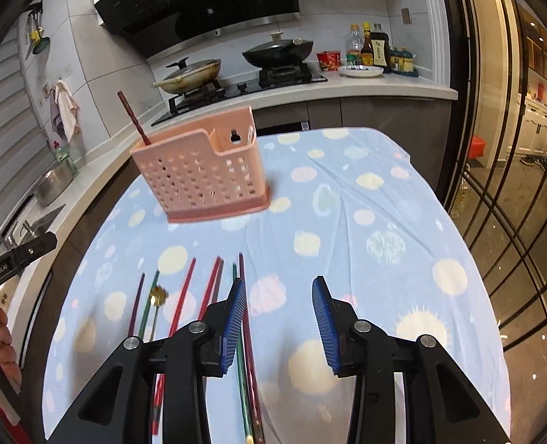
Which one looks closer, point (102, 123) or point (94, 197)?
point (94, 197)

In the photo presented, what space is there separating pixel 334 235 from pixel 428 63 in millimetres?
1039

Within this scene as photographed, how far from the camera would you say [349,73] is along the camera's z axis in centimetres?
72.2

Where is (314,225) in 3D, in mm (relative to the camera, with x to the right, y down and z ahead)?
(54, 5, 294)

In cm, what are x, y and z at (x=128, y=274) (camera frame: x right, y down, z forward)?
(-23.0, 8.1, 29.7)

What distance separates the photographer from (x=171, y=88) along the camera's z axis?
2.631 ft

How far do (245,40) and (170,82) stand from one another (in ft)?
1.750

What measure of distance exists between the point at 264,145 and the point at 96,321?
47.6 cm

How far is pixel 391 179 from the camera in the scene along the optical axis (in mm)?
334

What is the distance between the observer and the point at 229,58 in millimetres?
1009

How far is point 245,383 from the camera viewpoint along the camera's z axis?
0.554 ft

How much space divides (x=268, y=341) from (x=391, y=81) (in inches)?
36.48

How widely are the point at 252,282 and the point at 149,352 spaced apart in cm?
18.7

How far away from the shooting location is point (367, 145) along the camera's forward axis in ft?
1.395

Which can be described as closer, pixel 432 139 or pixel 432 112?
pixel 432 112

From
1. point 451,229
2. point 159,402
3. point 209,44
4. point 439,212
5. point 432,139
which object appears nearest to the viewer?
point 159,402

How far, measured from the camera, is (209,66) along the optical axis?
79.0 cm

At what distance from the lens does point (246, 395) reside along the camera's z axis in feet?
0.524

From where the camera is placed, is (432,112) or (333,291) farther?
(432,112)

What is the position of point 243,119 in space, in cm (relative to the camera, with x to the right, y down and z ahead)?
(-4.3, -14.5, 29.5)

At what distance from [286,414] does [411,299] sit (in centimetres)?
16.7

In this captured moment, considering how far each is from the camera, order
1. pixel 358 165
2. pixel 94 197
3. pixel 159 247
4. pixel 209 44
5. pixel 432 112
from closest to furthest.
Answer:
pixel 159 247
pixel 358 165
pixel 94 197
pixel 432 112
pixel 209 44

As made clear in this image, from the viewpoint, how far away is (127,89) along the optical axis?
2.674ft
